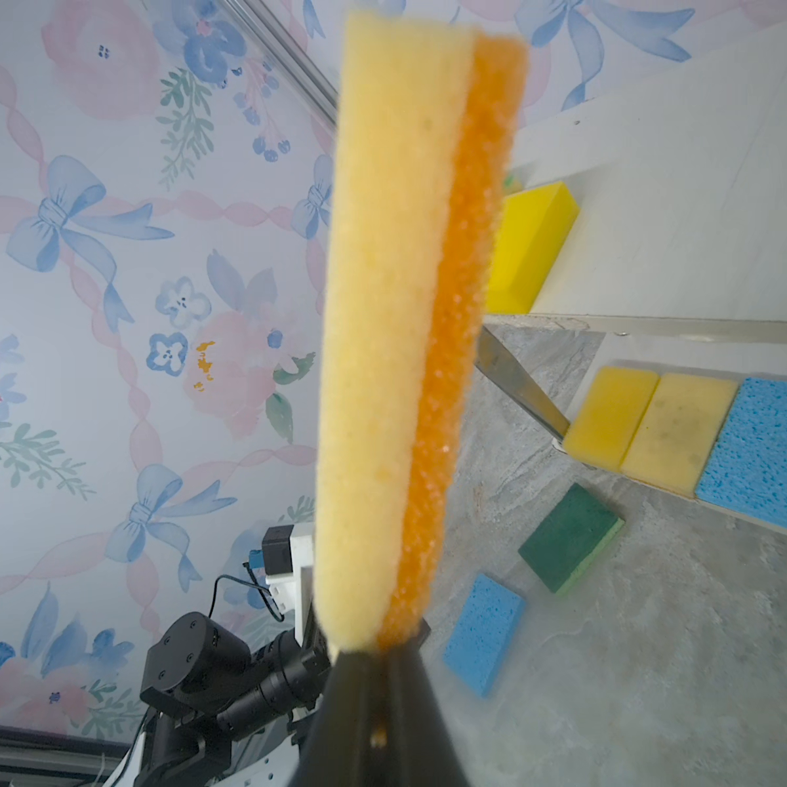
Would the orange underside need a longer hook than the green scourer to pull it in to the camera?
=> no
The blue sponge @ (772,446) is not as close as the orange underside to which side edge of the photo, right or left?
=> left
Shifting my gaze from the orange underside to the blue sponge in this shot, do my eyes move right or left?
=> right
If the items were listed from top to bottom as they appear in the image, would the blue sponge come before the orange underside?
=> no
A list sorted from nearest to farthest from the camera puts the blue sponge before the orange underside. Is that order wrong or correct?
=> wrong
